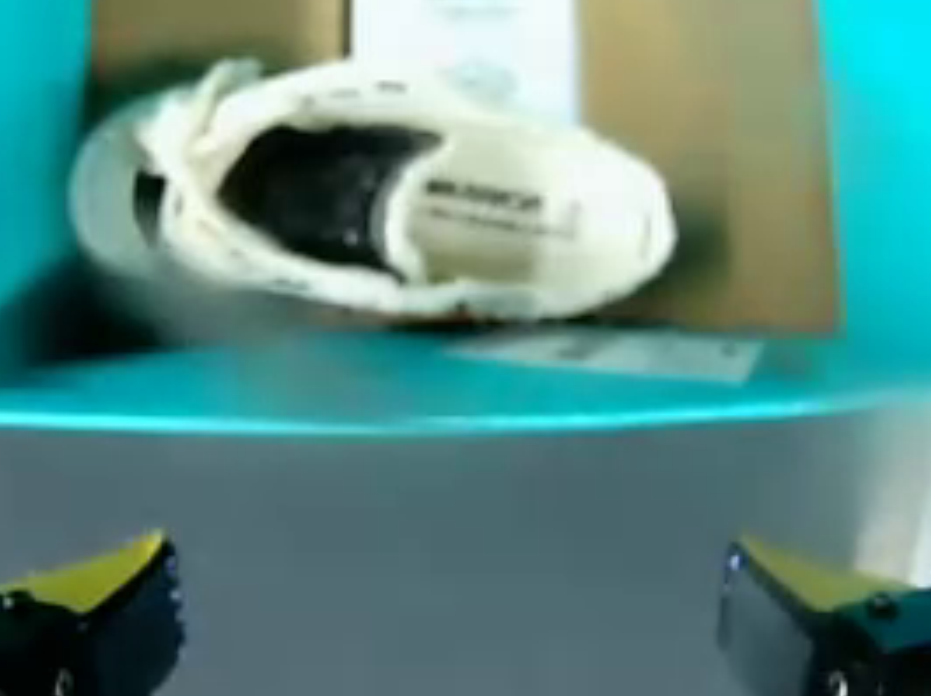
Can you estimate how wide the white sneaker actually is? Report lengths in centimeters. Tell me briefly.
8.3 cm or so.

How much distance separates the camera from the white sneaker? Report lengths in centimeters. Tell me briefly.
The camera is 27.2 cm from the white sneaker.

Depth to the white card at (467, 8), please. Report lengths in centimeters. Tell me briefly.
34.5 cm from the camera.

